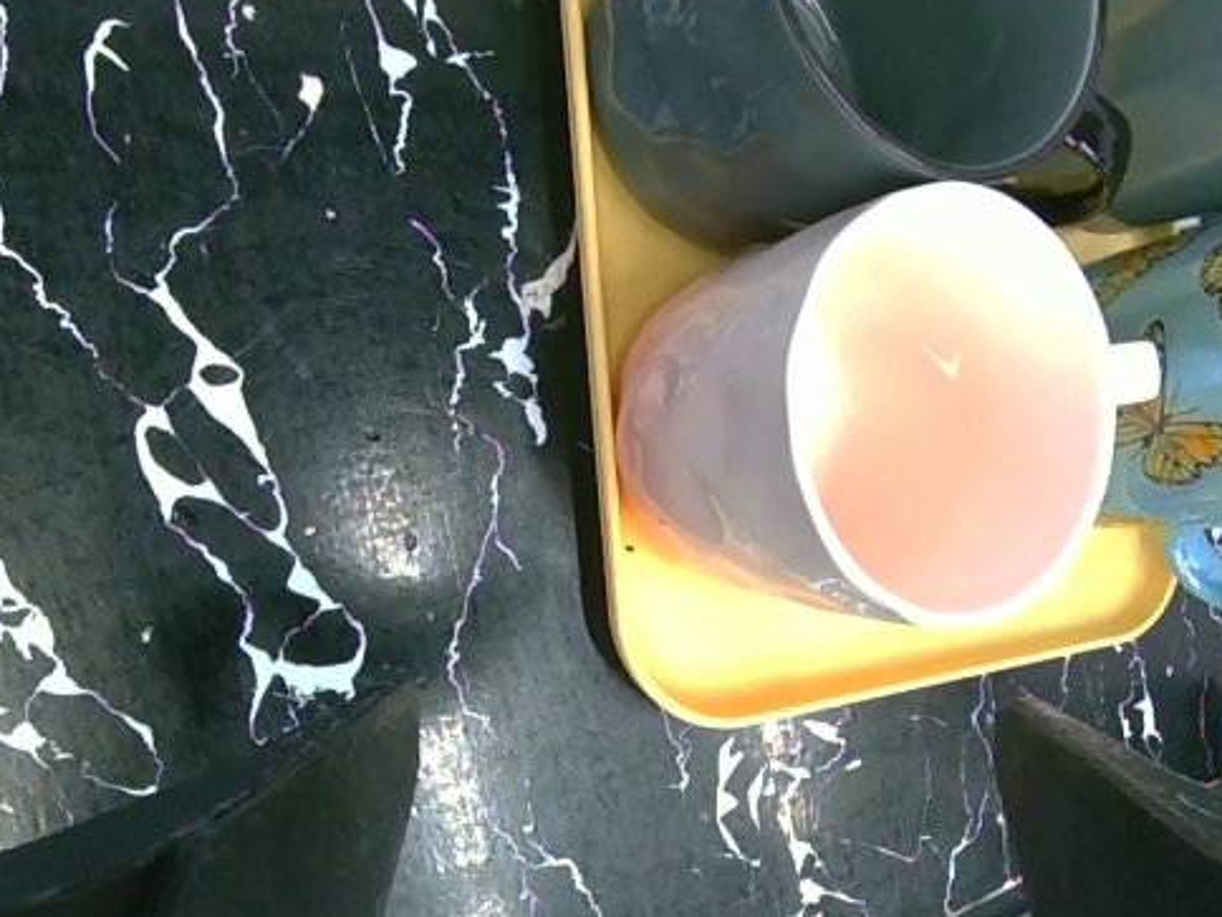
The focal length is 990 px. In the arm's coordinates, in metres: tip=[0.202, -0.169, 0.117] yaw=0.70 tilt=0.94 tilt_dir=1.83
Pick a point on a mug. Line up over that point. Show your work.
Mug: at (766, 102)
Spot straight below the gripper: (492, 642)
Offset right in the image ≈ 0.030 m
Offset up in the image ≈ 0.110 m
Image right, in the arm's axes = (cos(yaw), sin(yaw)) = (cos(0.70), sin(0.70)) = (0.765, 0.644)
Image up, in the arm's axes = (-sin(yaw), cos(yaw)) = (-0.644, 0.765)
Move = offset right × image right + offset up × image up = 0.030 × (0.765, 0.644) + 0.110 × (-0.644, 0.765) = (-0.048, 0.103) m
Target = tip + move = (0.202, -0.169) + (-0.048, 0.103) = (0.154, -0.066) m
Distance to move = √((-0.048)² + 0.103²) = 0.114 m
Lined up already (within 0.02 m)? 0.114 ≥ 0.02, so no
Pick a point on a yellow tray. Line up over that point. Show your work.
Yellow tray: at (723, 653)
Spot straight below the gripper: (492, 642)
Offset right in the image ≈ 0.064 m
Offset up in the image ≈ -0.006 m
Image right, in the arm's axes = (cos(yaw), sin(yaw)) = (cos(0.70), sin(0.70)) = (0.765, 0.644)
Image up, in the arm's axes = (-sin(yaw), cos(yaw)) = (-0.644, 0.765)
Move = offset right × image right + offset up × image up = 0.064 × (0.765, 0.644) + (-0.006) × (-0.644, 0.765) = (0.053, 0.037) m
Target = tip + move = (0.202, -0.169) + (0.053, 0.037) = (0.255, -0.132) m
Distance to move = √(0.053² + 0.037²) = 0.065 m
Lined up already (within 0.02 m)? 0.065 ≥ 0.02, so no
